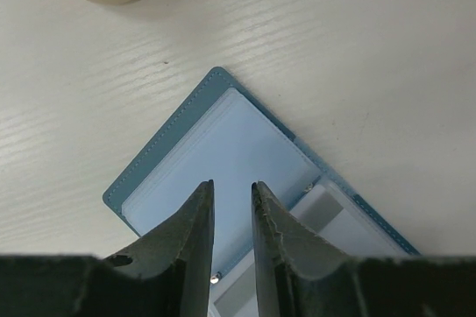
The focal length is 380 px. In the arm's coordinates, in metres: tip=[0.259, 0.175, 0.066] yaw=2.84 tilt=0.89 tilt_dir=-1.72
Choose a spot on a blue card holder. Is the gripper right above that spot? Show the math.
Blue card holder: pixel (223, 142)
Going straight down, the gripper lands at: (254, 175)
Gap right in the picture: about -0.015 m
Gap up in the picture: about 0.018 m
Picture right, in the arm's axes = (cos(yaw), sin(yaw)) = (cos(2.84), sin(2.84)) = (-0.955, 0.297)
Picture up, in the arm's axes = (-sin(yaw), cos(yaw)) = (-0.297, -0.955)
Move = gap right * picture right + gap up * picture up = -0.015 * (-0.955, 0.297) + 0.018 * (-0.297, -0.955) = (0.009, -0.022) m
New position = tip + move = (0.259, 0.175) + (0.009, -0.022) = (0.268, 0.153) m
Distance to move = sqrt(0.009^2 + (-0.022)^2) = 0.024 m
Lined up (within 0.02 m)? 0.024 >= 0.02, so no
